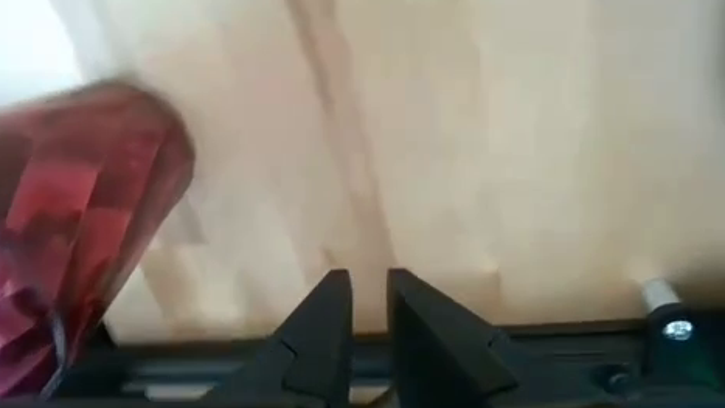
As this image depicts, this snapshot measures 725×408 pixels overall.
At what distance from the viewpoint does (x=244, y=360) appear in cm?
26.8

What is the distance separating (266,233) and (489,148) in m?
0.112

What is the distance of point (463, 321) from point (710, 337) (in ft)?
0.580

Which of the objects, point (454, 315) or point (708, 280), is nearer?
point (454, 315)

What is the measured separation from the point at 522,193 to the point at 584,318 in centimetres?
7.3

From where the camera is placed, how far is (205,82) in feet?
0.699

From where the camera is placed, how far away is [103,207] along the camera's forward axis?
0.155 m

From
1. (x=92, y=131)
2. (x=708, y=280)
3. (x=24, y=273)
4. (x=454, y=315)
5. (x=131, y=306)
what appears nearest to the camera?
(x=454, y=315)

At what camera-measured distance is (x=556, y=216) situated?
219 mm

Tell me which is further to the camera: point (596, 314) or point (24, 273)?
point (596, 314)

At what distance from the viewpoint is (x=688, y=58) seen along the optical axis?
0.593ft

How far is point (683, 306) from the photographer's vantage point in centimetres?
20.8

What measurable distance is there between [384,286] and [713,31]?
6.40 inches

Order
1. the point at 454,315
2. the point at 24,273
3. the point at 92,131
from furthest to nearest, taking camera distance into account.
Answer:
the point at 92,131
the point at 24,273
the point at 454,315

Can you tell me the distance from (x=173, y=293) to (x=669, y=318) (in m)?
0.238

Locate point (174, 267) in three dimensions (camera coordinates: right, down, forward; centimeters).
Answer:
(-10.1, 3.4, 26.6)

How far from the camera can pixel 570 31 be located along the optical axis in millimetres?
182

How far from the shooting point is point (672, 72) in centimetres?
18.4

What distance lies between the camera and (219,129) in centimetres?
22.2

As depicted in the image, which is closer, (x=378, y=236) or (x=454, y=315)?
(x=454, y=315)

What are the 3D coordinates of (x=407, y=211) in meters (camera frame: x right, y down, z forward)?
(0.020, 0.004, 0.229)

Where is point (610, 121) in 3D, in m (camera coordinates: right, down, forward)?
(0.093, -0.031, 0.196)

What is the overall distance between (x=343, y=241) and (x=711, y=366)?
160 millimetres
